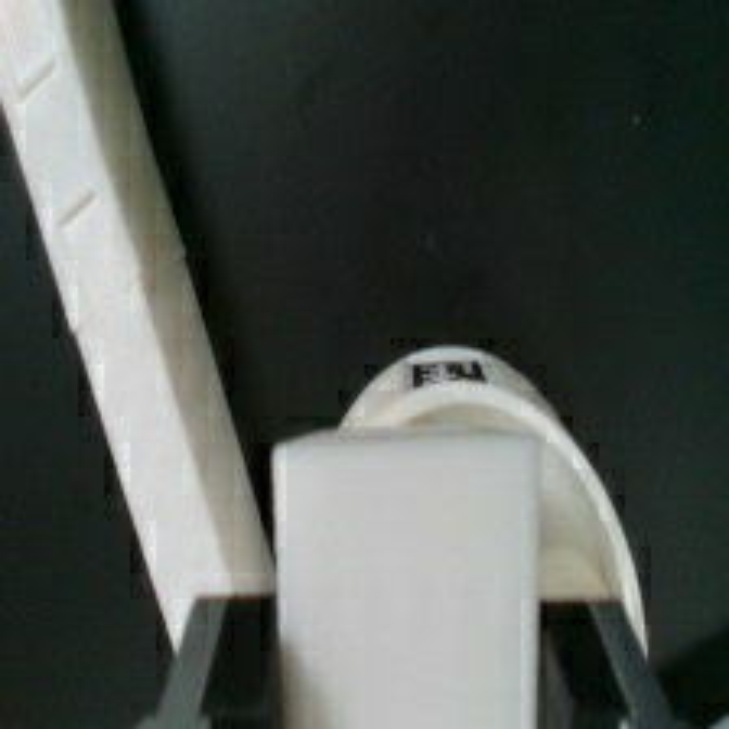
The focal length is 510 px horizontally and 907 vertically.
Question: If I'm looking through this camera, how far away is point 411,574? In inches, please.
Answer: 3.0 inches

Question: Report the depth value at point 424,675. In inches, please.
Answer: 3.0 inches

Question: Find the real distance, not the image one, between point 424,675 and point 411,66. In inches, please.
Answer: 4.3 inches

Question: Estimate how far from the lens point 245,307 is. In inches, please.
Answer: 6.6 inches

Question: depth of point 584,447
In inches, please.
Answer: 6.5 inches

